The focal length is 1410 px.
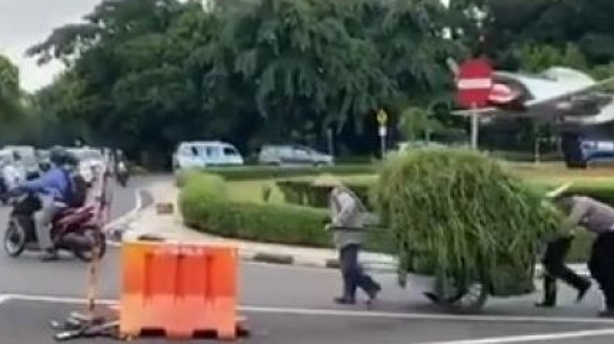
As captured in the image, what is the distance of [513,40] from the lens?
79.4 metres

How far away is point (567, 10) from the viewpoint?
79.2 m

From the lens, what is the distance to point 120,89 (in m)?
73.4

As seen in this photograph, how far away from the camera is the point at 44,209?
21.8 metres

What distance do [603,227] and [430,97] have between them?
175ft

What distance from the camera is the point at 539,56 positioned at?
72750 millimetres

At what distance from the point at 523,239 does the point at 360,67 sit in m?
52.0

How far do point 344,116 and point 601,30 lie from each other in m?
18.3

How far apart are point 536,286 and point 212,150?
46.9 meters

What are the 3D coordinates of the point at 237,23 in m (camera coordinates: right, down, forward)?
(-3.35, -7.18, 68.63)

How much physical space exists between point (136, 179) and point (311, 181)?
1326 inches

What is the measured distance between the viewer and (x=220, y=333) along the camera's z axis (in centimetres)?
1317

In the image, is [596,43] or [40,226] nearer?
[40,226]

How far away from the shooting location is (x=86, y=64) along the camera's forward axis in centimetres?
7786

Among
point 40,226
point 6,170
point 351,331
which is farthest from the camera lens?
point 6,170

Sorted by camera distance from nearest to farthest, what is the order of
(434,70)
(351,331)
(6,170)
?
(351,331) < (6,170) < (434,70)

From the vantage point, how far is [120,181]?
179 feet

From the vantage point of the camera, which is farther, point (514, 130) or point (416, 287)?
point (514, 130)

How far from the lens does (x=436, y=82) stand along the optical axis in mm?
68503

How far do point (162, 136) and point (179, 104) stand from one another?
4.12 m

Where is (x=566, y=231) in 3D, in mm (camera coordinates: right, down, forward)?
(2908, 672, 15783)

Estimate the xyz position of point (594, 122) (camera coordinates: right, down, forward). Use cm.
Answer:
(1132, -197, 5541)

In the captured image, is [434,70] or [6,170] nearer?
[6,170]
